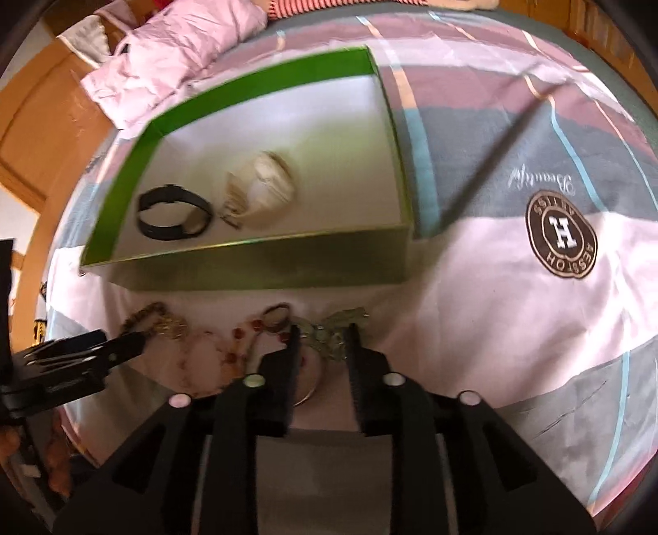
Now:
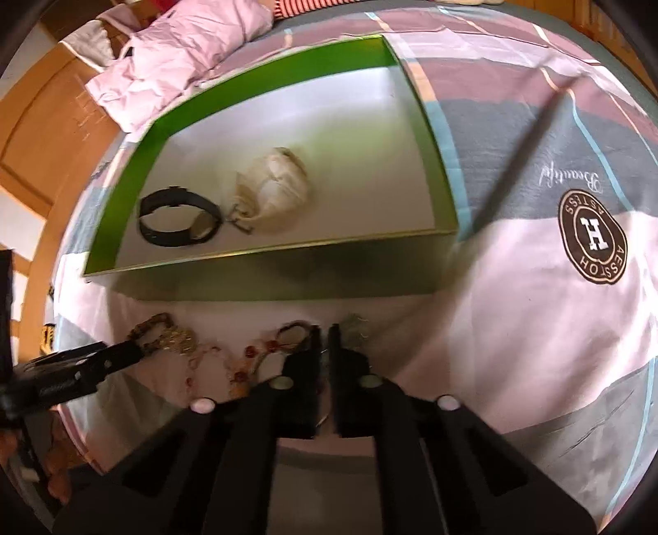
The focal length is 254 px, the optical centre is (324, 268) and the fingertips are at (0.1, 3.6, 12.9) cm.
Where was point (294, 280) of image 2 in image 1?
[278, 270]
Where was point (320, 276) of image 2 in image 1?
[301, 266]
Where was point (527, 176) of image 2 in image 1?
[496, 179]
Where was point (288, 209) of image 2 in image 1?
[274, 207]
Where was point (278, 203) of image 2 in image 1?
[265, 202]
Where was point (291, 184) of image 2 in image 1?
[277, 185]
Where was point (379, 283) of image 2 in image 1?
[353, 272]
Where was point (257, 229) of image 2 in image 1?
[245, 224]
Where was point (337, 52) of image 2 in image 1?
[322, 61]
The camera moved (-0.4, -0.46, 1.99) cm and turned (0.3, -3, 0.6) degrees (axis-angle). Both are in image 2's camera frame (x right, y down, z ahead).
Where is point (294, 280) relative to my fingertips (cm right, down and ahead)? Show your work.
Same point in image 1: (278, 270)
Lens distortion: small
Corrected for the turn = (278, 270) rotated by (-0.3, 3, -0.6) degrees = (292, 272)
Parallax in y = 272 - 280 = -8 px, too small to triangulate
Estimated depth ≈ 12.4 cm
Right of the camera = (x - centre x) × depth / focal length = (294 - 324) × 12.4 / 254 = -1.5 cm
Down from the camera = (y - centre y) × depth / focal length = (280 - 268) × 12.4 / 254 = 0.6 cm
From the fingertips = (right, down, depth) - fingertips = (-1.5, 0.6, 12.4) - (0.1, 3.6, 12.9) = (-1.6, -3.0, -0.5) cm
Would the fingertips close on that exact spot? no
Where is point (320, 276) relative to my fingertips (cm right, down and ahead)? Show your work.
Same point in image 1: (301, 266)
Lens distortion: small
Corrected for the turn = (301, 266) rotated by (-0.3, 3, -0.6) degrees = (314, 268)
Parallax in y = 268 - 276 = -8 px, too small to triangulate
Estimated depth ≈ 11.7 cm
Right of the camera = (x - centre x) × depth / focal length = (320 - 324) × 11.7 / 254 = -0.2 cm
Down from the camera = (y - centre y) × depth / focal length = (276 - 268) × 11.7 / 254 = 0.4 cm
From the fingertips = (right, down, depth) - fingertips = (-0.2, 0.4, 11.7) - (0.1, 3.6, 12.9) = (-0.3, -3.2, -1.2) cm
Would the fingertips close on that exact spot? no
